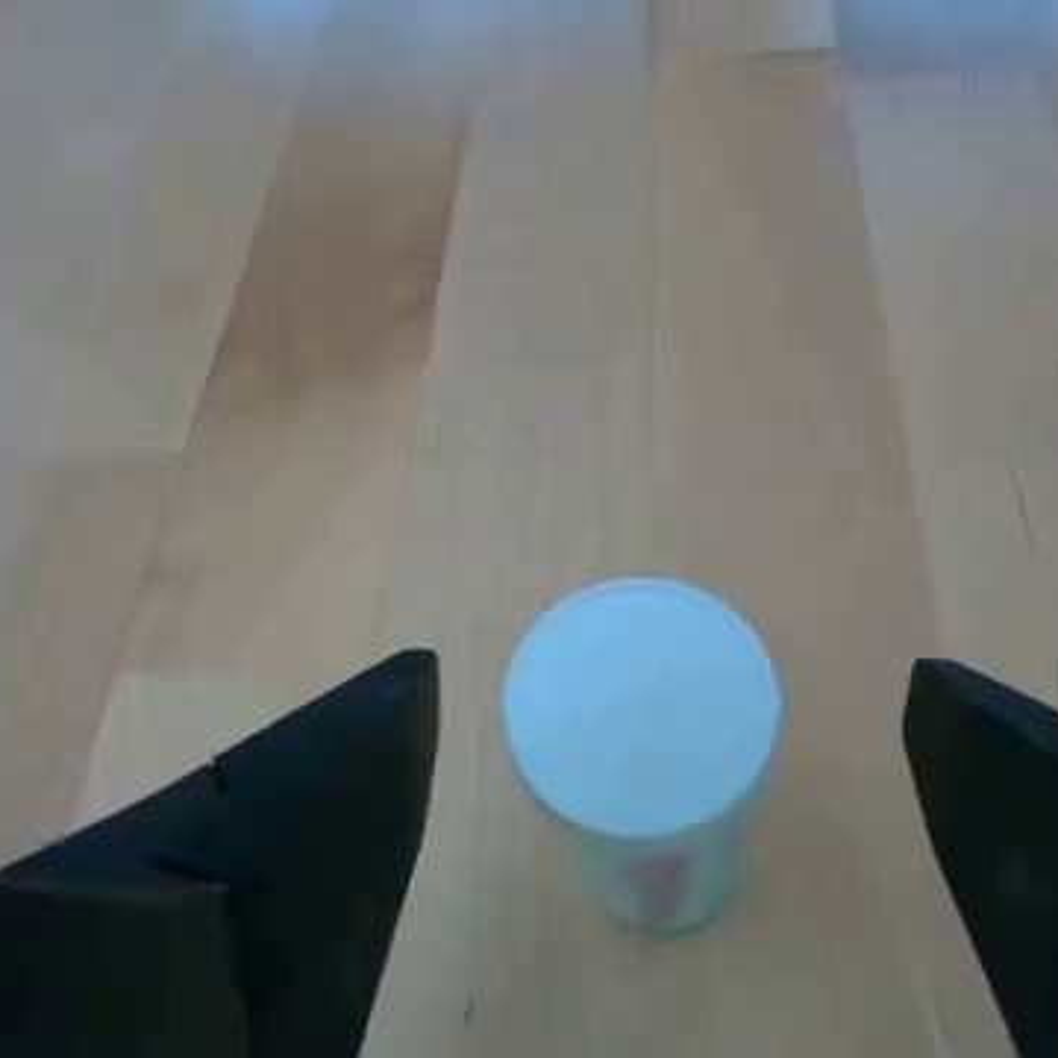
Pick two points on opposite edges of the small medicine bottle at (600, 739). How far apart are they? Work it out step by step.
Physical size ≈ 2.6 cm
Edge pixels: (500, 711), (766, 787)
Size in pixels = √((766 - 500)² + (787 - 711)²) = 277 px
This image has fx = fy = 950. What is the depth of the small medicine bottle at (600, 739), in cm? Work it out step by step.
Distance = focal length · physical size / size in pixels = 950 · 2.6 / 277 = 8.9 cm
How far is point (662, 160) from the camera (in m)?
0.227
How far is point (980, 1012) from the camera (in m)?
0.127
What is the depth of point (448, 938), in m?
0.139
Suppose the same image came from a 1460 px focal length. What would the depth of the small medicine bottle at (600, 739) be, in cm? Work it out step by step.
Distance = focal length · physical size / size in pixels = 1460 · 2.6 / 277 = 13.7 cm
